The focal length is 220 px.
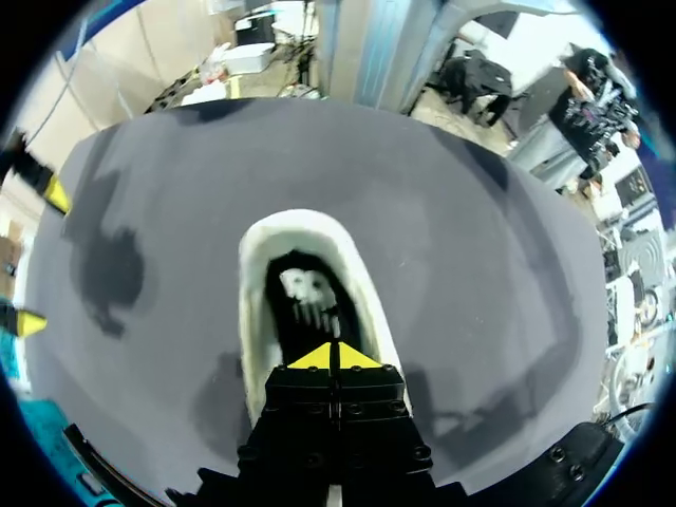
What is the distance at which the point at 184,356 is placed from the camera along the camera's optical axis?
16.2 centimetres

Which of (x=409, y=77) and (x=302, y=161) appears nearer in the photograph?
(x=302, y=161)

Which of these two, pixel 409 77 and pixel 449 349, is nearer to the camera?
pixel 449 349

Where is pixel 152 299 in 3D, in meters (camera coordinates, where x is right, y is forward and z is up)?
(-0.192, 0.172, -0.043)

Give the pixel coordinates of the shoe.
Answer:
(306, 302)

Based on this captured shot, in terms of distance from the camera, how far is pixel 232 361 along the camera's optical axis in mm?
168

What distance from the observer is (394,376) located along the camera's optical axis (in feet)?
0.226

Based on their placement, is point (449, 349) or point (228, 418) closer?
point (228, 418)

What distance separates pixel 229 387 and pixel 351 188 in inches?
9.06

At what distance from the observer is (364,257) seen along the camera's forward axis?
0.682ft

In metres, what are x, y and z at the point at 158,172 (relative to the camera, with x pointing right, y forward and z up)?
(-0.239, 0.214, 0.116)

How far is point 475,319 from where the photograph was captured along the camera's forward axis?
0.657 feet

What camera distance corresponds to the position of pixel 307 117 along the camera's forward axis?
0.256 metres

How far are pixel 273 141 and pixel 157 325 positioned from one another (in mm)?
247

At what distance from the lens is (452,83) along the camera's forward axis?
1.340m

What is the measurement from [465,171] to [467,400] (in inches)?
11.41

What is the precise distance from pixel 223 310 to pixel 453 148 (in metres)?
0.358

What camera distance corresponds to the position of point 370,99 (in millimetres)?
504
